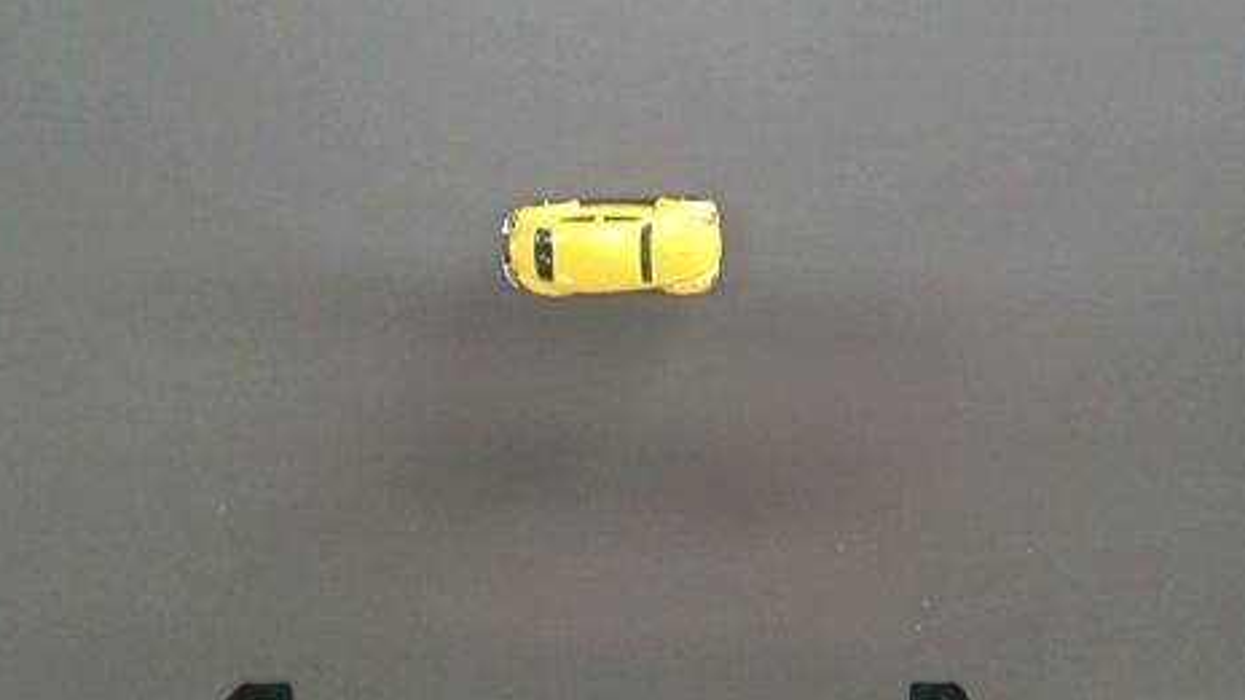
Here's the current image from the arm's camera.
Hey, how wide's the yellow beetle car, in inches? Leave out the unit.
1.8
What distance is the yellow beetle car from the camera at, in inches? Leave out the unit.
20.0
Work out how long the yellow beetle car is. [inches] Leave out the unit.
4.3
